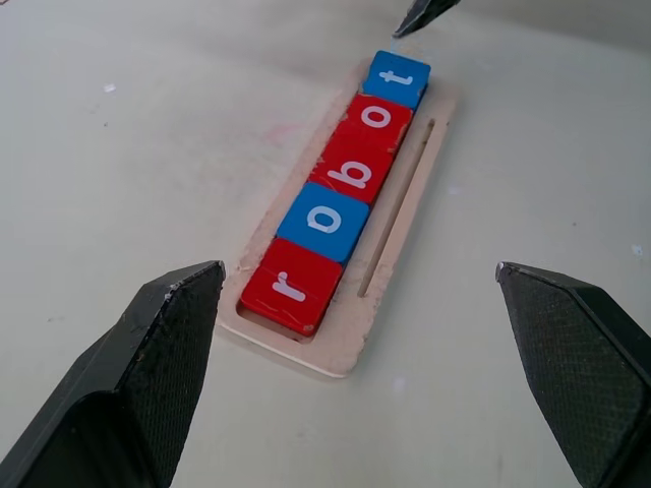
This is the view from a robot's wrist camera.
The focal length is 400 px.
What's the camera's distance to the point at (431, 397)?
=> 5.9 inches
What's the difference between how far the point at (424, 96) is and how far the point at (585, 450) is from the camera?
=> 5.9 inches
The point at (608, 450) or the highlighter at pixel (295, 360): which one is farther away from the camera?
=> Highlighter not visible
